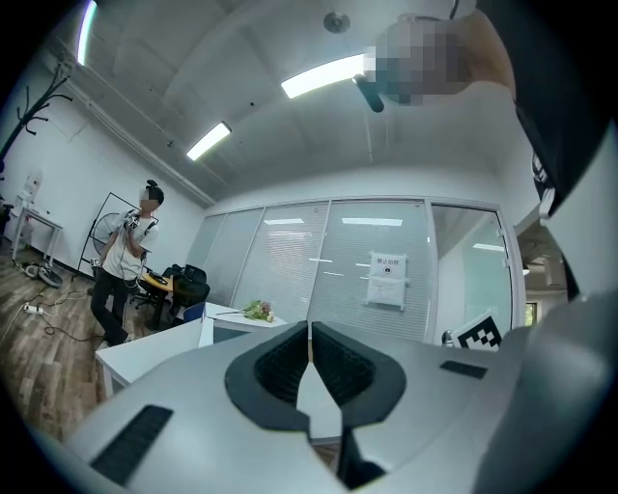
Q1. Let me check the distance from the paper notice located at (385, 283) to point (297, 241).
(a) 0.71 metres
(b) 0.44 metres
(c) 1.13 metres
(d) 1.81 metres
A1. c

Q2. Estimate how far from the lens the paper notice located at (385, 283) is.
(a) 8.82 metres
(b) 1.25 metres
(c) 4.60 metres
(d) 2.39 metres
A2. b

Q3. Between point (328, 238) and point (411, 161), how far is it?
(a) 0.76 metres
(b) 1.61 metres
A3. b

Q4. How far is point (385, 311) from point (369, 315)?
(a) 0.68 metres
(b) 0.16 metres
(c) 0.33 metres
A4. b

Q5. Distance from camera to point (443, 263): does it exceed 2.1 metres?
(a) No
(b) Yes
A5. a

